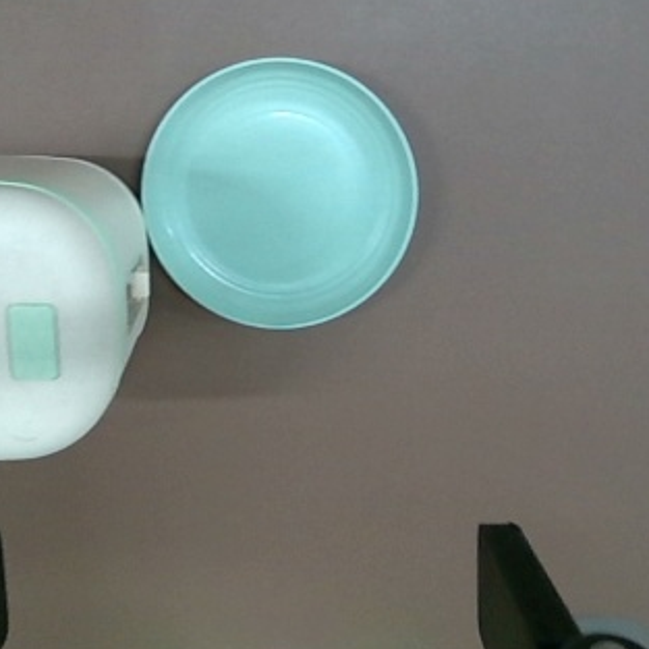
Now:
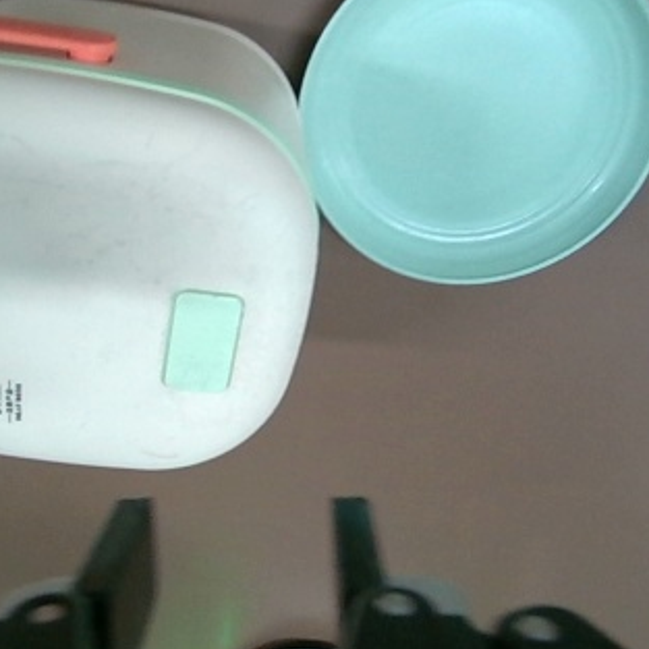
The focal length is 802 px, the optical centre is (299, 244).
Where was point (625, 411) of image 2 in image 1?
[484, 429]
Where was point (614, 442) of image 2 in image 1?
[485, 460]
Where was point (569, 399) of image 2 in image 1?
[431, 424]
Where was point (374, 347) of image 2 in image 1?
[255, 399]
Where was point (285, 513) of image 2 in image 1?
[219, 569]
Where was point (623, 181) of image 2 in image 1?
[403, 227]
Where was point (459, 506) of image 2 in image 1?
[368, 543]
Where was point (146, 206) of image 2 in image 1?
out of view
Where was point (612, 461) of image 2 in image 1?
[490, 479]
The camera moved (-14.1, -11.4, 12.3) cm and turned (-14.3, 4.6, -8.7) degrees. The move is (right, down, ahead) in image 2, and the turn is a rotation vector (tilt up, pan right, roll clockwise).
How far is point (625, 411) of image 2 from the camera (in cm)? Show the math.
Match in image 1: (484, 429)
Lens distortion: small
Corrected for the turn = (484, 429) rotated by (14.3, -4.6, 8.7) degrees = (399, 245)
Shift in x = 399 − 625 = -226 px
Pixels from centre = 399 − 299 = 100 px
Depth = (focal length × move right − pixels from centre × move ahead) ÷ shift = (802 × (-14.1) − 100 × 12.3) ÷ (-226) = (-11308.2 − 1230) ÷ (-226) = -12538.2 ÷ (-226) = 55.5 cm
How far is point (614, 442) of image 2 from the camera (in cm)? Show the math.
Match in image 1: (485, 460)
Lens distortion: small
Corrected for the turn = (485, 460) rotated by (14.3, -4.6, 8.7) degrees = (394, 273)
Shift in x = 394 − 614 = -220 px
Pixels from centre = 394 − 299 = 95 px
Depth = (focal length × move right − pixels from centre × move ahead) ÷ shift = (802 × (-14.1) − 95 × 12.3) ÷ (-220) = (-11308.2 − 1168.5) ÷ (-220) = -12476.7 ÷ (-220) = 56.7 cm
